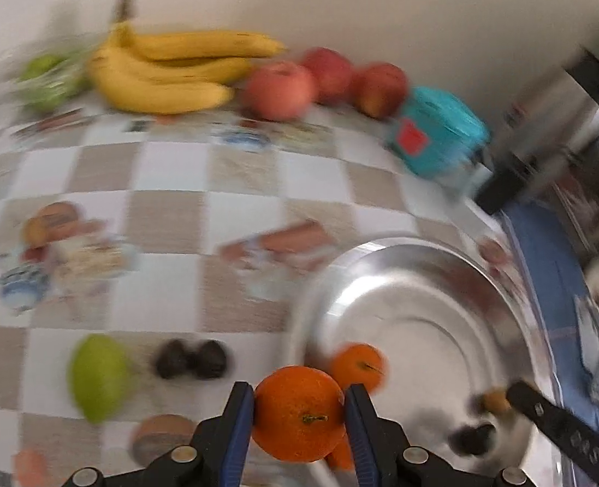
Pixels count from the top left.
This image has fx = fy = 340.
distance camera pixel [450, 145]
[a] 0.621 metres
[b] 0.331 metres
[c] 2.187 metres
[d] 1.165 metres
[b] 0.331 metres

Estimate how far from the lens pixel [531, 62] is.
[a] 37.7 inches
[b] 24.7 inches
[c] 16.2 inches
[c] 16.2 inches

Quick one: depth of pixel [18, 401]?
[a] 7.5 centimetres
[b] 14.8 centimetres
[b] 14.8 centimetres

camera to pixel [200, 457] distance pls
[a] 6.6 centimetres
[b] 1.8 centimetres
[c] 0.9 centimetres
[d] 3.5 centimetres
[a] 6.6 centimetres

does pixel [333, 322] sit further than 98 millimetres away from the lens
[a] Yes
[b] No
[a] Yes

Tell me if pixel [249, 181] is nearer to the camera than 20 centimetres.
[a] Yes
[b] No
[b] No

